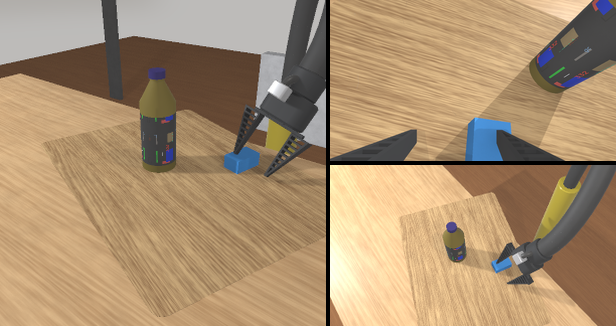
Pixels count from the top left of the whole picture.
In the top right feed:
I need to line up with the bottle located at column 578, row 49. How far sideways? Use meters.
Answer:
Right 0.12 meters
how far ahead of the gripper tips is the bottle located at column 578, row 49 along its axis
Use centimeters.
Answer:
2 centimeters
